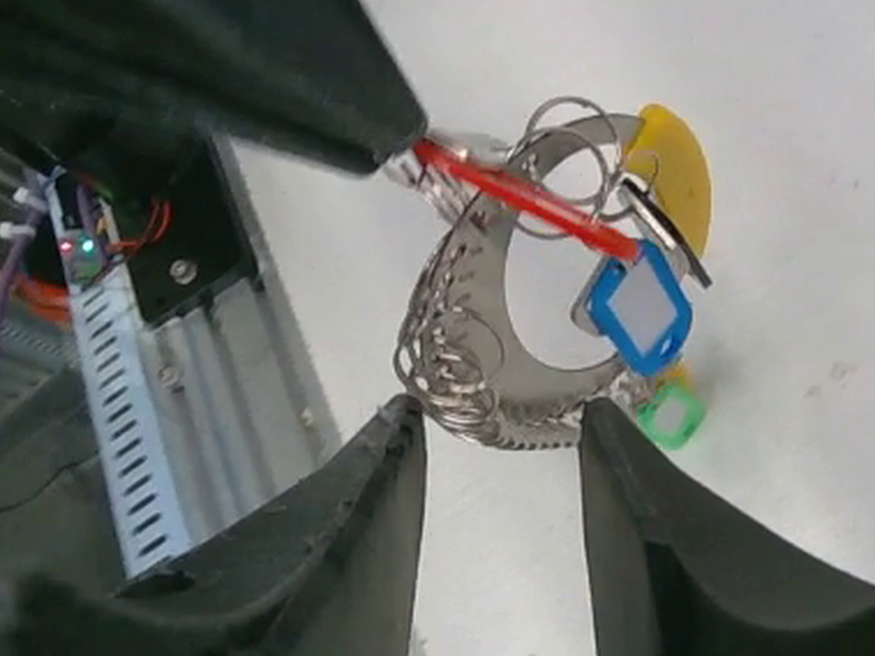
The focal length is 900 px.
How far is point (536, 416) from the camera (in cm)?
23.4
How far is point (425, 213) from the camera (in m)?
0.445
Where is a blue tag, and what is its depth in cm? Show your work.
Pixel: (638, 303)
Opposite edges: (606, 337), (679, 288)
Size in pixels = sqrt((679 - 606)^2 + (337 - 288)^2) = 88 px
Actual size: about 2.0 cm
Distance from the camera = focal length * actual size / size in pixels = 900 * 2.0 / 88 = 20.5 cm
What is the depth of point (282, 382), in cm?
44.1
